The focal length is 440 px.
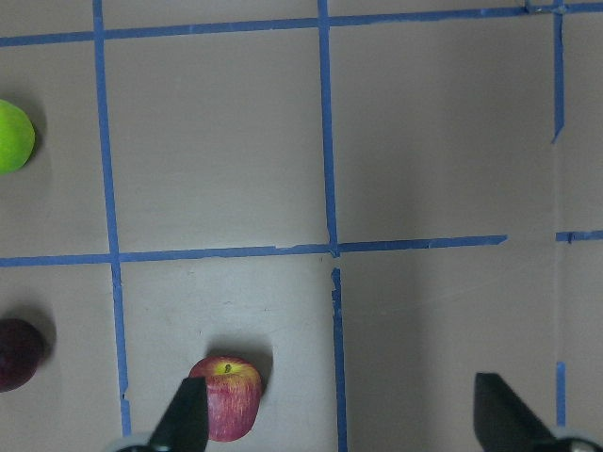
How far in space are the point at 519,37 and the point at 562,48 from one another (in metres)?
0.047

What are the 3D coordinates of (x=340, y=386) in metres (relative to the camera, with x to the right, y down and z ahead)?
(0.040, 0.175, 0.481)

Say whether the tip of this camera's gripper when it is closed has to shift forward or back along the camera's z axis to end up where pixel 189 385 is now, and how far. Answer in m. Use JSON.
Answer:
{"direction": "back", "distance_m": 0.022}

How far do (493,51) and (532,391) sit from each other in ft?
1.203

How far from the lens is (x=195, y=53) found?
1.514ft

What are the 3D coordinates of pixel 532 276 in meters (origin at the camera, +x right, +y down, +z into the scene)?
(0.245, 0.052, 0.467)

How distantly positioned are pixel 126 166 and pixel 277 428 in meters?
0.333

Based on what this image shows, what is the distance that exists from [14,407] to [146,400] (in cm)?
15.2

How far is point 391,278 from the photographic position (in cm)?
47.2

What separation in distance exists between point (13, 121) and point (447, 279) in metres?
0.470

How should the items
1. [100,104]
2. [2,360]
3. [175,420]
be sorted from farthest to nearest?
[100,104] > [2,360] > [175,420]

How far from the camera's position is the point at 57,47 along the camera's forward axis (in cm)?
46.5

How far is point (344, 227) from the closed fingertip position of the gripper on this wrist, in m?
0.316

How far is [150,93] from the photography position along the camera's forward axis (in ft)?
1.527

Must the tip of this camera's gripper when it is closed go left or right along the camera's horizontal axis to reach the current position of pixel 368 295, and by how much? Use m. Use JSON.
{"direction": "right", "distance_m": 0.058}

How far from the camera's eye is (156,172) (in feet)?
1.544

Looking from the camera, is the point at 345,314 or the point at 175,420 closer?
the point at 175,420

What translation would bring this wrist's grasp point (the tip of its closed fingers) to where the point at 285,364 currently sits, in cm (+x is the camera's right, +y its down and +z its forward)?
(-3.3, 9.4, 32.1)

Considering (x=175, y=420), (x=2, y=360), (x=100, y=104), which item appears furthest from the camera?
(x=100, y=104)

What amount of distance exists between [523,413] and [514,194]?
1.284 ft

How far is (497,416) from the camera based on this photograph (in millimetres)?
127

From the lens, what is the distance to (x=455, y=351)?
475 millimetres

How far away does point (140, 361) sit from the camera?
19.10 inches

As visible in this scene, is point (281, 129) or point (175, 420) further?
point (281, 129)

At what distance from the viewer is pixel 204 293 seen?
0.478 m

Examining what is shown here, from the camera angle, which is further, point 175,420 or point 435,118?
point 435,118

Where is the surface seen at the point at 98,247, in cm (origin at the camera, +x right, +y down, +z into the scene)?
(-22.5, 2.1, 47.8)
